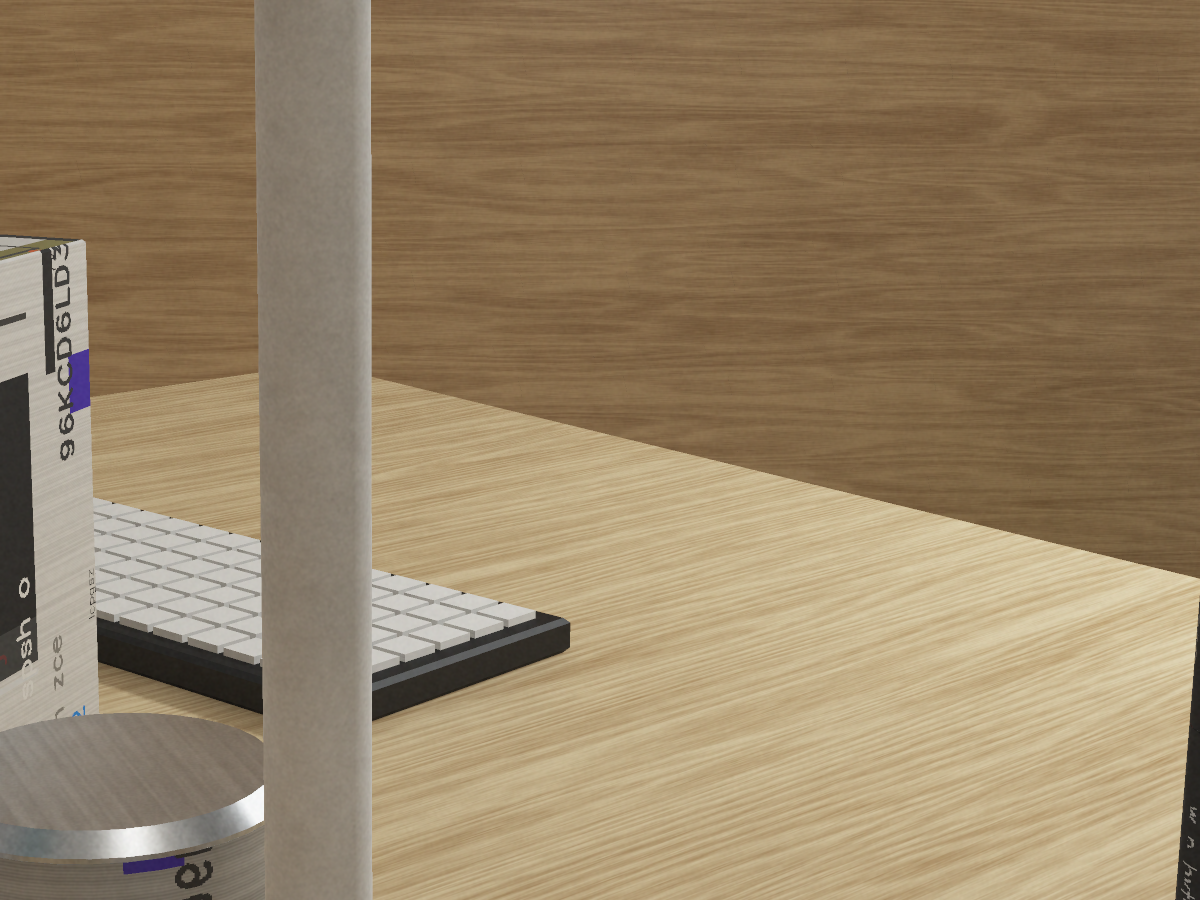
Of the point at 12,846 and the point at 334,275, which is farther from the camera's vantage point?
the point at 12,846

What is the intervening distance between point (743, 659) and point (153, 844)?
0.483m

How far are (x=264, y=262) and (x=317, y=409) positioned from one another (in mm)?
20

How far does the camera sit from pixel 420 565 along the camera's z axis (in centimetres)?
102.1

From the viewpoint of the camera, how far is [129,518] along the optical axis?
1.023m

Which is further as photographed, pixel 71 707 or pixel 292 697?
pixel 71 707

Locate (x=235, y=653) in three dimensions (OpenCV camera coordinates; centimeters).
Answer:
(-13.1, 7.3, 84.5)

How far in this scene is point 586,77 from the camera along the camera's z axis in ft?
10.838

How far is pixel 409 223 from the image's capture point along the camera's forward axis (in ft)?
10.884

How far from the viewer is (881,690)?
86.9 centimetres

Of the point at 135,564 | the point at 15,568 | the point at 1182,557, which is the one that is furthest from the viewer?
the point at 1182,557

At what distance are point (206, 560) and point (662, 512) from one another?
248 millimetres

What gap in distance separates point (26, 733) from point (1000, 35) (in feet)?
9.944

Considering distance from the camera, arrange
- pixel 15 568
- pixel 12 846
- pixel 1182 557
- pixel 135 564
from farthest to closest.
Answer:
pixel 1182 557
pixel 135 564
pixel 15 568
pixel 12 846

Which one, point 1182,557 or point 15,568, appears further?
point 1182,557

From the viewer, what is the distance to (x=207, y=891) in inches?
17.55

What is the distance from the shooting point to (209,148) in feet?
10.691

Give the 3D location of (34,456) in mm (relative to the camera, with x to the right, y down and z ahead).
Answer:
(-162, 2, 675)

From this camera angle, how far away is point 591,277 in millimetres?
3369

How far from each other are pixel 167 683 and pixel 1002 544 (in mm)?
407

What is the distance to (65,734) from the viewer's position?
488 mm

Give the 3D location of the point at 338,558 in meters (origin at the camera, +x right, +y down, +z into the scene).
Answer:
(-0.034, 0.014, 0.309)

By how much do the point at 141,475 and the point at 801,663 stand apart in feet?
1.361
